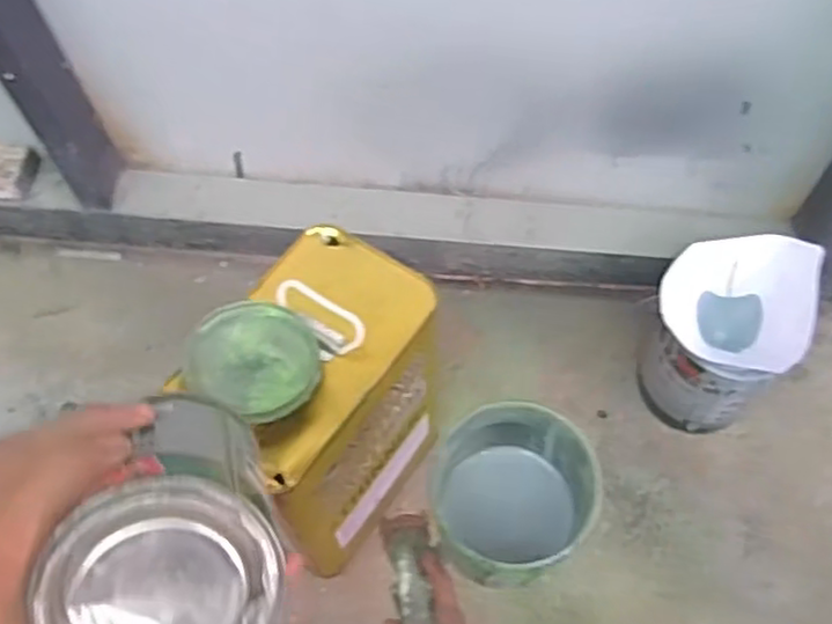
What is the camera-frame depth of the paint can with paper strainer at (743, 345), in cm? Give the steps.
Edge pixels: (721, 238), (720, 429)
Physical size across the line of sight ~ 16.6 cm
Size in the image = sqrt((721 - 720)**2 + (429 - 238)**2) = 191 px
Focal length ~ 790 px
Depth = focal length * physical size / size in the image = 790 * 16.6 / 191 = 68.7 cm
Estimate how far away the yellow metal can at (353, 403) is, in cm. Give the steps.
Edge pixels: (333, 226), (333, 576)
Physical size across the line of sight ~ 26.3 cm
Size in the image = 576 - 226 = 350 px
Depth = focal length * physical size / size in the image = 790 * 26.3 / 350 = 59.4 cm
